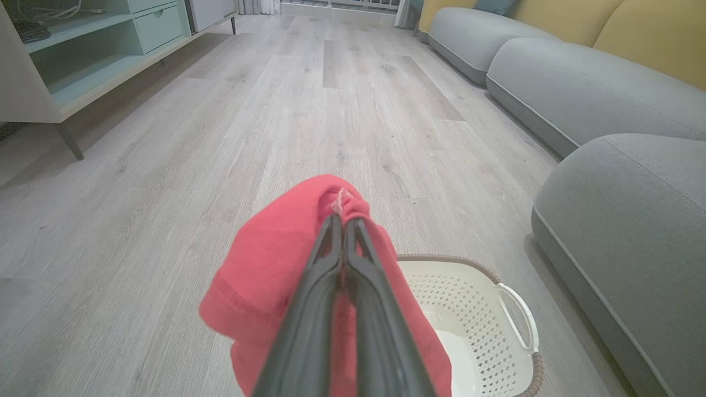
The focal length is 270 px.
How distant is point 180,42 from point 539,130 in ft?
6.160

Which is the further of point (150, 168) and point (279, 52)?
point (279, 52)

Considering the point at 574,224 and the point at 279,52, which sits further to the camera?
the point at 279,52

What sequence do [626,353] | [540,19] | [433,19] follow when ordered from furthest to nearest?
[433,19] > [540,19] > [626,353]

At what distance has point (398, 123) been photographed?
131.0cm

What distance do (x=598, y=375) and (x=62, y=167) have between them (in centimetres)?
155.9

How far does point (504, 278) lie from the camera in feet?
2.183

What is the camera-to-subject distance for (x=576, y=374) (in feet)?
1.653

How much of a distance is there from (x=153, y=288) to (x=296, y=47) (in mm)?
2195

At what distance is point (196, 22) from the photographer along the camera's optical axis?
5.054 ft

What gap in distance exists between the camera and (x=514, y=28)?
170.8 centimetres

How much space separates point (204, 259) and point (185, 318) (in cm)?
14.3

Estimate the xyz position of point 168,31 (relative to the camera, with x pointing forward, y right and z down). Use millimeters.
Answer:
(1296, -901, -786)

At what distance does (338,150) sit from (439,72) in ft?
4.840

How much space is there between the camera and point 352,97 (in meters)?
1.502

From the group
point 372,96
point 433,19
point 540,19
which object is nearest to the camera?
point 372,96

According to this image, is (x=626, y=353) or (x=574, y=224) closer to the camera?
(x=626, y=353)

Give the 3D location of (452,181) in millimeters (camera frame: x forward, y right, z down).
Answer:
(976, 376, -30)

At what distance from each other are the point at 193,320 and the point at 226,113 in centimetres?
96.2

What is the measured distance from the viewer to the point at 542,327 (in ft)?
1.879

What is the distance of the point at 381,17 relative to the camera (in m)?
3.653

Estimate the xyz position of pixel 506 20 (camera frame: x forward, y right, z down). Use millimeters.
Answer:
(1983, 1196, -1294)

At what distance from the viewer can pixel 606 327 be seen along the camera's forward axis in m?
0.502
